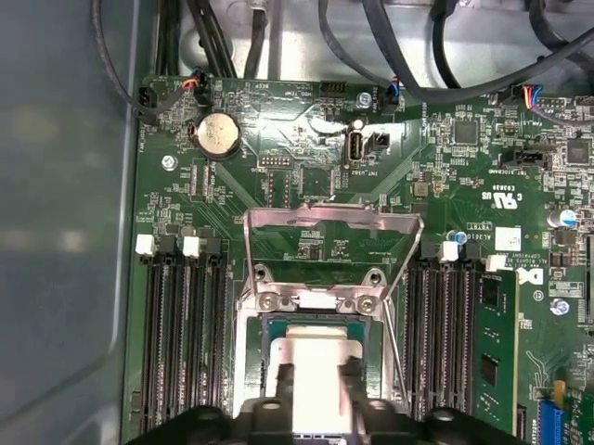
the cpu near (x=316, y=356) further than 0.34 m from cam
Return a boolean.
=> False
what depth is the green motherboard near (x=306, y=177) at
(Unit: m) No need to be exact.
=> 0.18 m.
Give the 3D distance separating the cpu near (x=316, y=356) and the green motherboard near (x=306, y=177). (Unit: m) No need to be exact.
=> 0.08 m.
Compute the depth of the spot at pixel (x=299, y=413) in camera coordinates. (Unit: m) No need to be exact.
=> 0.14 m.
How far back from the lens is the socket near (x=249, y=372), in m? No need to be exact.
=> 0.17 m.
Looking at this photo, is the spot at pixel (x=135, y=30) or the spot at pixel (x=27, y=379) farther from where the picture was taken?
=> The spot at pixel (x=135, y=30).
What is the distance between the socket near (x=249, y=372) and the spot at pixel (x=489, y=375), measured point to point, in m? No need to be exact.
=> 0.11 m.
